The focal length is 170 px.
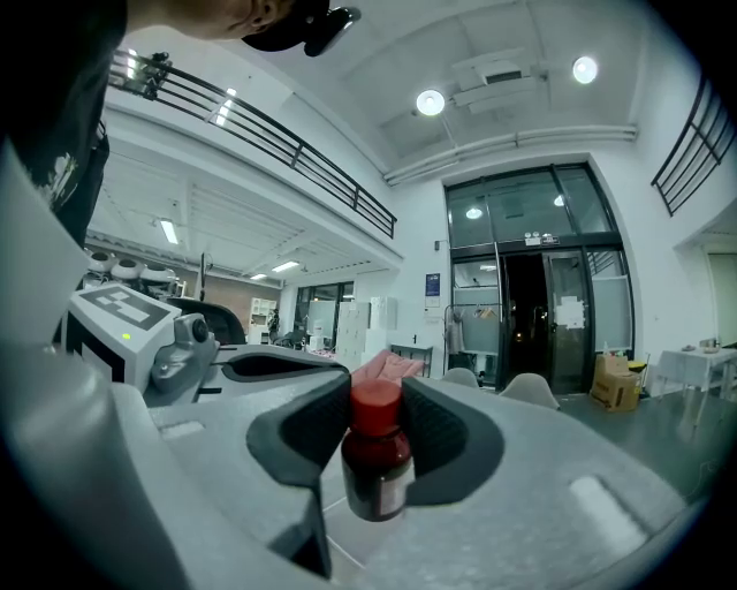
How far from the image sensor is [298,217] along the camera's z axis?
78.87 inches

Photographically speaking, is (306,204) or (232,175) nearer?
(232,175)

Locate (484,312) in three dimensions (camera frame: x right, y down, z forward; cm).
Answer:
(198.0, 40.7, 281.2)

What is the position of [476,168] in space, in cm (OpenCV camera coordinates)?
(225.2, -268.4, 305.2)

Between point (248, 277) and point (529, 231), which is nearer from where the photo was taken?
point (529, 231)

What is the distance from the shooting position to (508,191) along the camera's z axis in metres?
2.901

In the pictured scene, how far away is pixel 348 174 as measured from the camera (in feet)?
10.014

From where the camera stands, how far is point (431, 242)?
11.491ft

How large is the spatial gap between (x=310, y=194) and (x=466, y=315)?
320.2 cm

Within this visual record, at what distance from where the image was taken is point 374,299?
144.06 inches

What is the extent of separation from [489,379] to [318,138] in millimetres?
5443

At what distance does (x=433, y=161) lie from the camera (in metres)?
3.313

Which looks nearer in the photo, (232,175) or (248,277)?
(232,175)

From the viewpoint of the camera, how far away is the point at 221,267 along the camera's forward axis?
4.762 m

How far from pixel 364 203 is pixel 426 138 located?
268.6 centimetres

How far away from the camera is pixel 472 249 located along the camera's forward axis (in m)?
3.180

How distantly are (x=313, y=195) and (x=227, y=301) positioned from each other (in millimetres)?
5528
